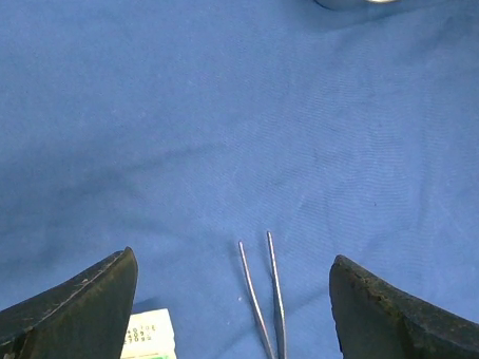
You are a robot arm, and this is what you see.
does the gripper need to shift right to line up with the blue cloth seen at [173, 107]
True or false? False.
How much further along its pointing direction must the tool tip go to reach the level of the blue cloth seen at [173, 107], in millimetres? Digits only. 111
